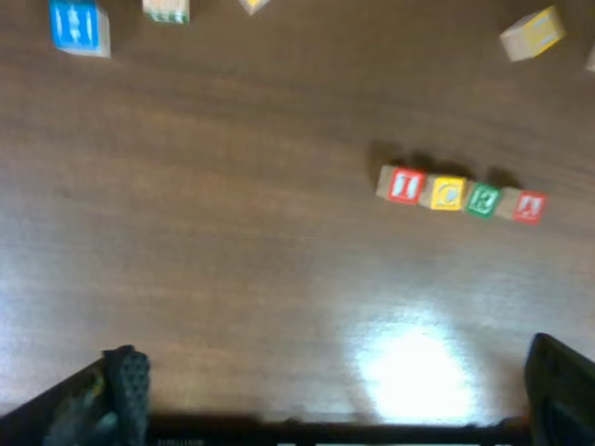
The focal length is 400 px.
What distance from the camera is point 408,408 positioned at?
46.2cm

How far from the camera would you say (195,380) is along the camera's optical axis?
0.41 metres

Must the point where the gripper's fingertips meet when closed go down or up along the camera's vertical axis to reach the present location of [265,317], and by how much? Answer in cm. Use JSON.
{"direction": "down", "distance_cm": 6.2}

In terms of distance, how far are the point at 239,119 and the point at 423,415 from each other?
39.4cm

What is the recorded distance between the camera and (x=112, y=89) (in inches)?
13.38

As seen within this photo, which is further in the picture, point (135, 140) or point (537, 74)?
point (537, 74)

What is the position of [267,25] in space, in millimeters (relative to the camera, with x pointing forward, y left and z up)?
(345, 25, 169)

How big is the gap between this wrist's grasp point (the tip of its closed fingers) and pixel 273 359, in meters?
0.34

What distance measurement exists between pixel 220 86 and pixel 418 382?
1.249ft

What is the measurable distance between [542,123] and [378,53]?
0.19 metres

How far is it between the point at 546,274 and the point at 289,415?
33.5 cm

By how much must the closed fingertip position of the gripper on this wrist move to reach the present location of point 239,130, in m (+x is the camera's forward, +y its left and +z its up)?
(0.266, 0.056, 0.116)

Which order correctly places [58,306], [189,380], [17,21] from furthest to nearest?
1. [189,380]
2. [58,306]
3. [17,21]

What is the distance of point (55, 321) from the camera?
0.38 m

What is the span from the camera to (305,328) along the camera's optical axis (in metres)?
0.42

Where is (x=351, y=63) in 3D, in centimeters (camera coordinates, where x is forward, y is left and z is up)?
(36.2, -4.9, 14.4)

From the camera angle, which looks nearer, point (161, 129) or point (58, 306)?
point (161, 129)

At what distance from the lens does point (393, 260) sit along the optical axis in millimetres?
415

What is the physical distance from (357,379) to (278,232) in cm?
19.4

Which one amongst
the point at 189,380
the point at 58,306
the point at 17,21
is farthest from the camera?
the point at 189,380

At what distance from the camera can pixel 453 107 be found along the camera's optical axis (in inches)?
15.17

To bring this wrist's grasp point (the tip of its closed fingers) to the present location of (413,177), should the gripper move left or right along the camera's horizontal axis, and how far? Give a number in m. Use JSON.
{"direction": "right", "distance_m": 0.101}

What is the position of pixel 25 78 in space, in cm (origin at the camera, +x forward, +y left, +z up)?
(33.1, 21.4, 11.4)

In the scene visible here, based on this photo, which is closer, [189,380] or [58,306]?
[58,306]

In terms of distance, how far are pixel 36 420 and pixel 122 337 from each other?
352mm

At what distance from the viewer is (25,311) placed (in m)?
0.37

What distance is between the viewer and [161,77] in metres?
0.34
